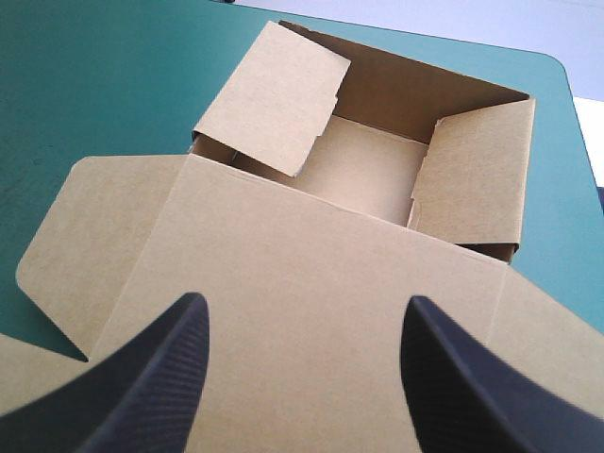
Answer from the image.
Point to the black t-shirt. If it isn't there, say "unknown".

unknown

